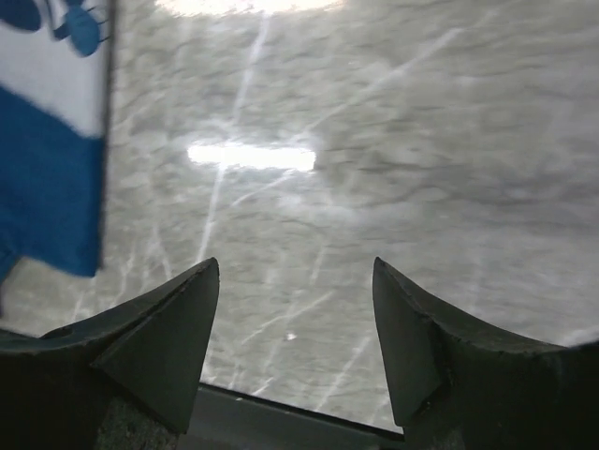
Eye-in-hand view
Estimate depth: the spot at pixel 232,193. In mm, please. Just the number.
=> 225
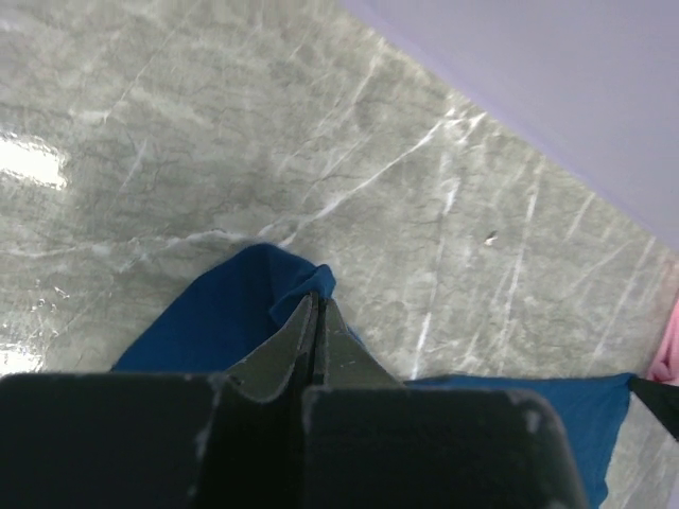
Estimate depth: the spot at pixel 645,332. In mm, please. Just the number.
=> 526
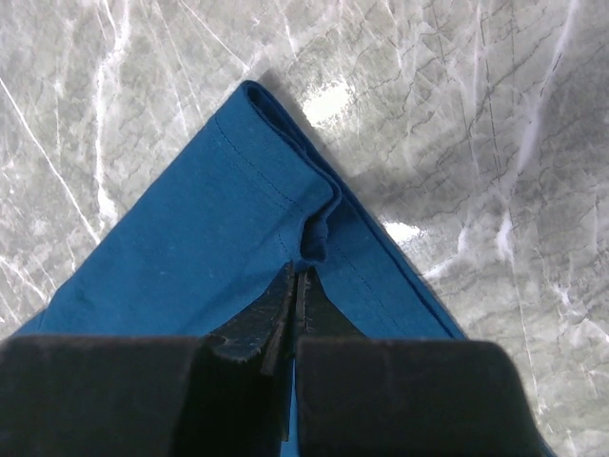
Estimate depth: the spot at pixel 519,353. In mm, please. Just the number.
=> 169
